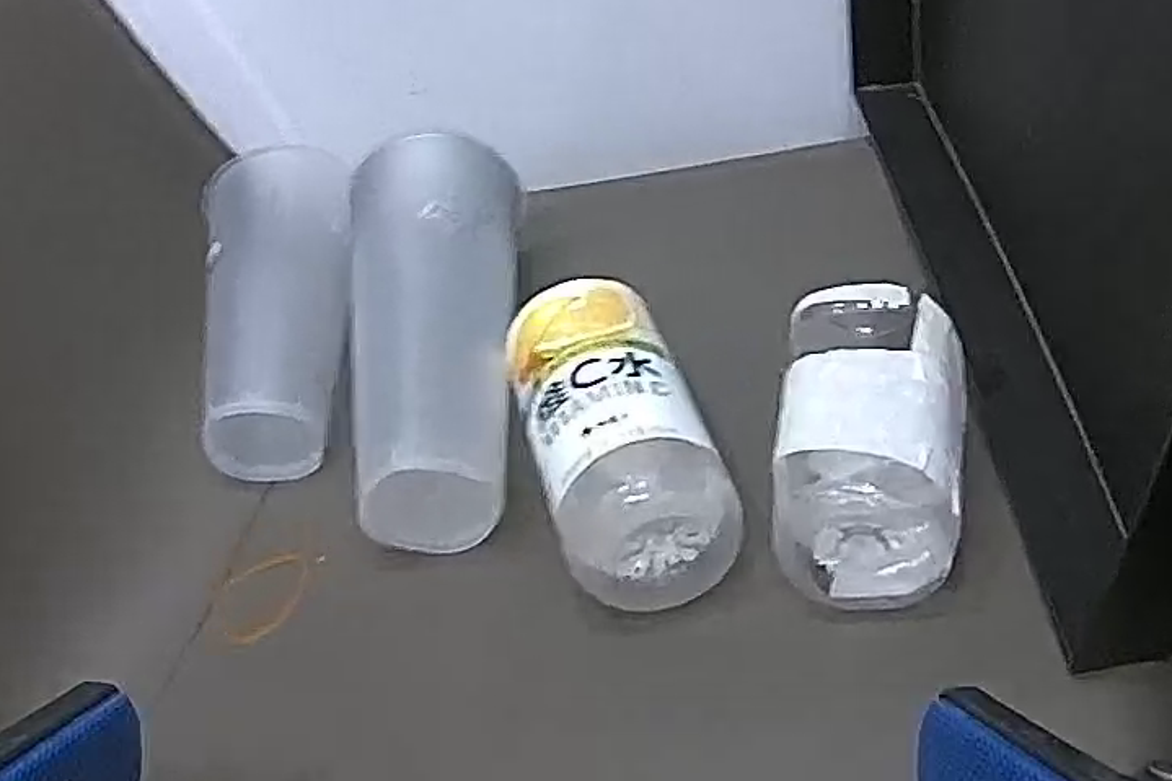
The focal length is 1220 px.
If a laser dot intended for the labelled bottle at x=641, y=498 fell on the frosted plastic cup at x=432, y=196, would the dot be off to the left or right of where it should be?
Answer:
Left.
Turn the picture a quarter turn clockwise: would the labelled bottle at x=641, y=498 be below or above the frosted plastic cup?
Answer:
Below.
